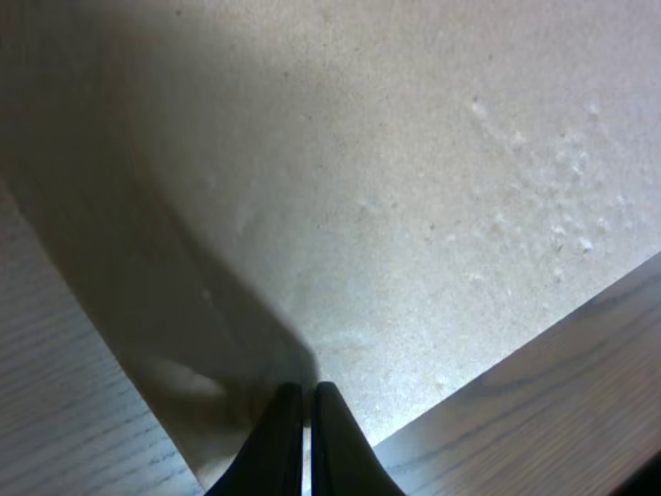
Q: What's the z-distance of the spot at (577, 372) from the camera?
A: 294 mm
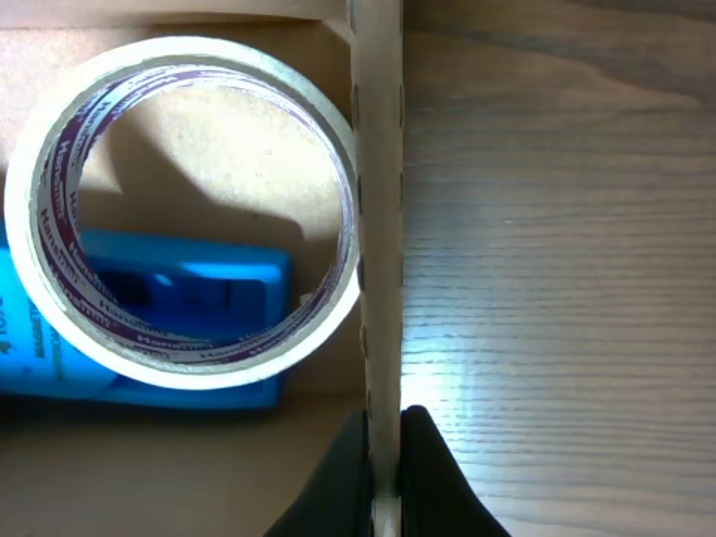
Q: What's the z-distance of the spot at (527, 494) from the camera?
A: 200 mm
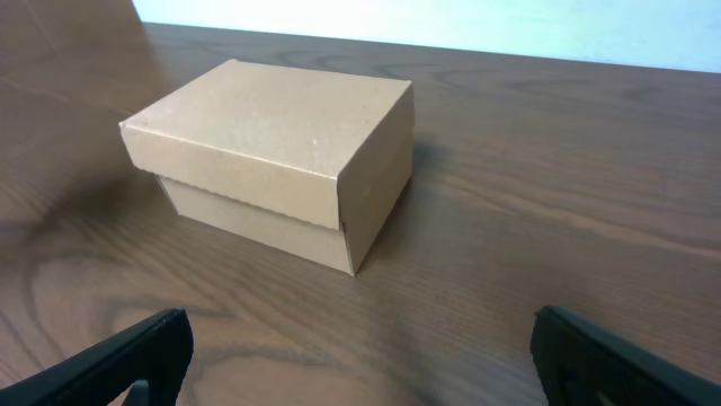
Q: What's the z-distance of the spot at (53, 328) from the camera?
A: 270 mm
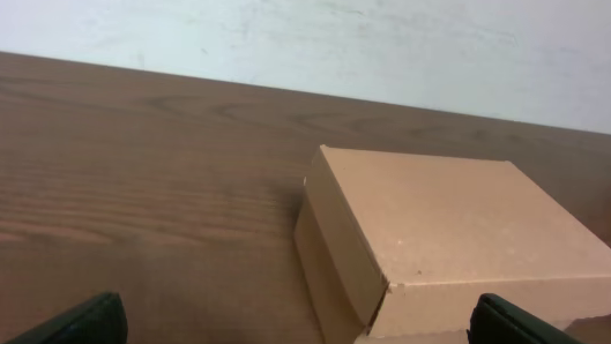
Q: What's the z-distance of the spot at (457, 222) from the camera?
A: 248 mm
